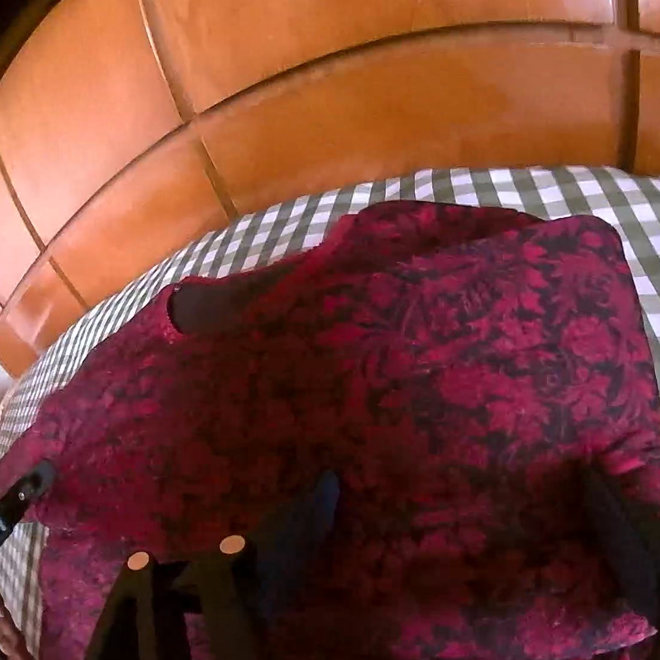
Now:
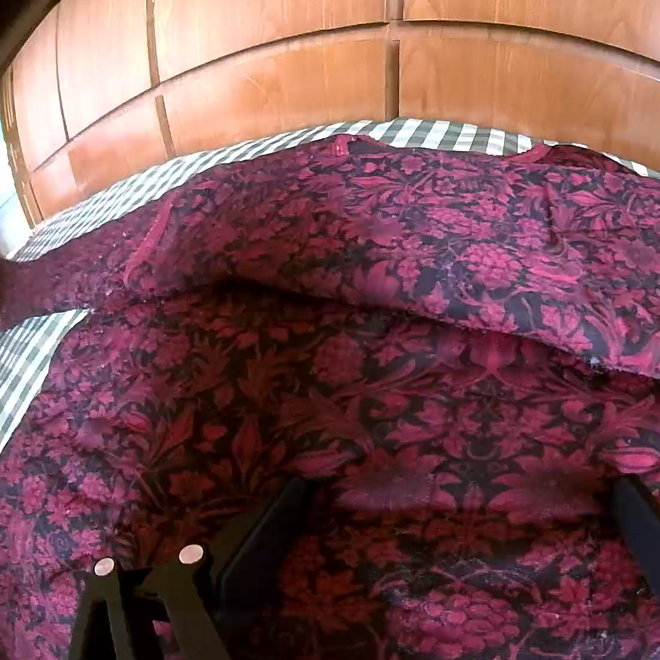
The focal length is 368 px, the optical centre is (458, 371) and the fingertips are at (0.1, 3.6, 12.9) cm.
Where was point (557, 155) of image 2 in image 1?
[354, 236]
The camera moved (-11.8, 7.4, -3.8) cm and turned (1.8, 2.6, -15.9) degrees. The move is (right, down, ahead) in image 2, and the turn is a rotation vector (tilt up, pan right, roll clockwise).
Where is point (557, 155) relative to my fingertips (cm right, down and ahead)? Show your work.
Match in image 1: (354, 236)
Lens distortion: too large to triangulate
Depth by eye ≈ 23.5 cm
Right of the camera ≈ 7.4 cm
Down from the camera ≈ -16.3 cm
From the fingertips = (right, down, depth) - fingertips = (7.4, -16.3, 23.5) - (0.1, 3.6, 12.9) = (7.3, -19.9, 10.6) cm
If I closed now, would that point be between the fingertips? no
